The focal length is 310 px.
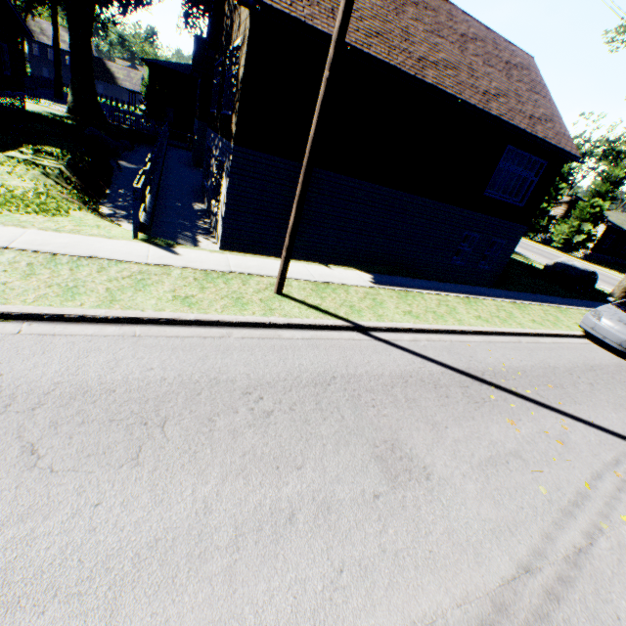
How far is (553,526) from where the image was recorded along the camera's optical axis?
12.1 feet

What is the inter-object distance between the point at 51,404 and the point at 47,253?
3.87 meters

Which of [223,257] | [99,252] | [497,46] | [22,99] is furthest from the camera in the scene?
[22,99]

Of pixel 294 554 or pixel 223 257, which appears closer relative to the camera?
pixel 294 554

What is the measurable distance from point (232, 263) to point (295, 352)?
3506mm

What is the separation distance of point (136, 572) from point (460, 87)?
50.7ft

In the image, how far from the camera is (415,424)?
15.1 ft

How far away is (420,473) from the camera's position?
152 inches

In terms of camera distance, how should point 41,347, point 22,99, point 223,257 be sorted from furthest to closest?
point 22,99 > point 223,257 > point 41,347

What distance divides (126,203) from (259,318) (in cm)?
1109

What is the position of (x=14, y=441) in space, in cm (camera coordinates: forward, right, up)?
(293, -280, -121)

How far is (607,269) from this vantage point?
36.2 metres

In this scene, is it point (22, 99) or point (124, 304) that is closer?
point (124, 304)

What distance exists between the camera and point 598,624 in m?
2.90

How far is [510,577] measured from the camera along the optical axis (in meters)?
3.06

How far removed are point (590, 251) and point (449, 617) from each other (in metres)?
50.7

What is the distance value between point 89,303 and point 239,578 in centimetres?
437

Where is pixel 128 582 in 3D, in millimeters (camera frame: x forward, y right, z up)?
(2297, -1353, -1977)

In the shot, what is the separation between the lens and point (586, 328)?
1037 centimetres

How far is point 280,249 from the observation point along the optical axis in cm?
1220

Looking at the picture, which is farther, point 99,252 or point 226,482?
point 99,252

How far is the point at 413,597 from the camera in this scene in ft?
8.86

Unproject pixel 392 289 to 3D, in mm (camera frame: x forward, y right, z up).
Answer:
(9375, 2388, 718)
